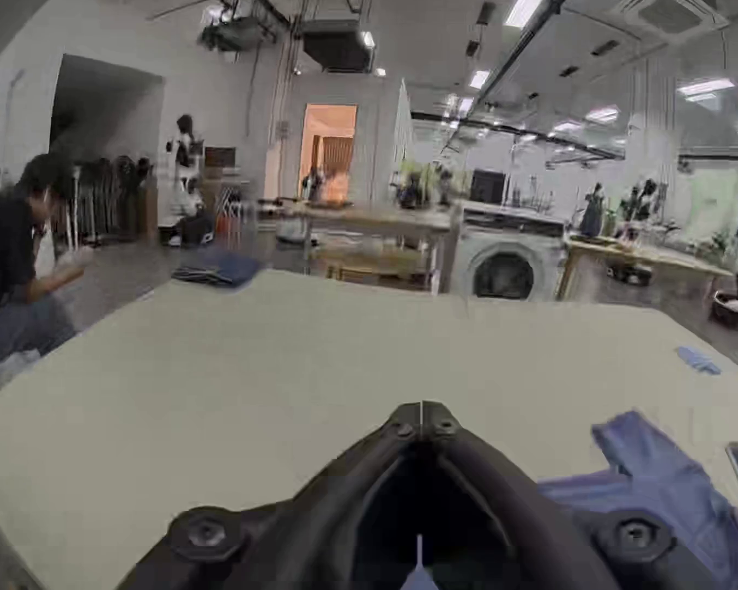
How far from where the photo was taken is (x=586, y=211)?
72.66 inches

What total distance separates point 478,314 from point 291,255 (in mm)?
2801

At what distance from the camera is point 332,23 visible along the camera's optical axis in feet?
12.47

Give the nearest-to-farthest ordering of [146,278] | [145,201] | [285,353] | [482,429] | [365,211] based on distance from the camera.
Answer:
1. [482,429]
2. [285,353]
3. [365,211]
4. [146,278]
5. [145,201]

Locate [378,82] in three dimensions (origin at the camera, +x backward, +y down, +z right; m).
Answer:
(-5.398, -4.349, 0.061)

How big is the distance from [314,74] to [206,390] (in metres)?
6.93

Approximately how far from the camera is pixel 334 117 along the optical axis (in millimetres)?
5836

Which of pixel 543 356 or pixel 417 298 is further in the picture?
pixel 417 298

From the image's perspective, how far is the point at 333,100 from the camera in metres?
5.63

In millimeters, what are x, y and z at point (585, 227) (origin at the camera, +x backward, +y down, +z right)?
(-1845, -475, 1568)

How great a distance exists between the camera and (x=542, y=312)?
0.98 metres

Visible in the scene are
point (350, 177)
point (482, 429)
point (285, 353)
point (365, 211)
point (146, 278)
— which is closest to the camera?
point (482, 429)

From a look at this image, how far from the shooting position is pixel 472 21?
519.7 centimetres

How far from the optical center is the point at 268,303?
89.0 cm

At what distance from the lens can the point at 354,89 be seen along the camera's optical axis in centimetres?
550.3

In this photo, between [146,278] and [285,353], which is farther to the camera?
[146,278]

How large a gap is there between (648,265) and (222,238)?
14.862 feet

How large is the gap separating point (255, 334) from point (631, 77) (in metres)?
8.68

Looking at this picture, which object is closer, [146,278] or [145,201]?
[146,278]

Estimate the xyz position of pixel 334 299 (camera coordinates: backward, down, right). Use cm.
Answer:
(-98.0, 1.6, -10.8)

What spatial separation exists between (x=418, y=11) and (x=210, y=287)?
7998 mm

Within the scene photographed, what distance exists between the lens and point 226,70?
4448 millimetres

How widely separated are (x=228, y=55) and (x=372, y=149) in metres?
3.71
